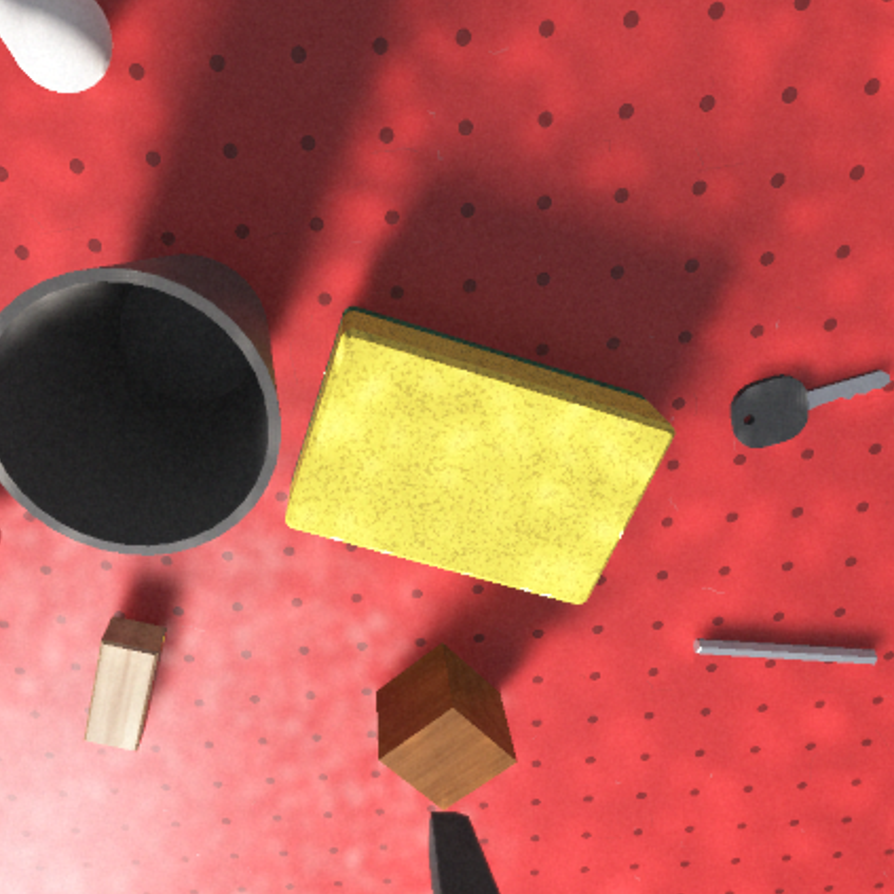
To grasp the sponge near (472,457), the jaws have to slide right.
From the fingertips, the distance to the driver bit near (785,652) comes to 11 in.
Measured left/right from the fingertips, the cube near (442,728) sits 2 in right.
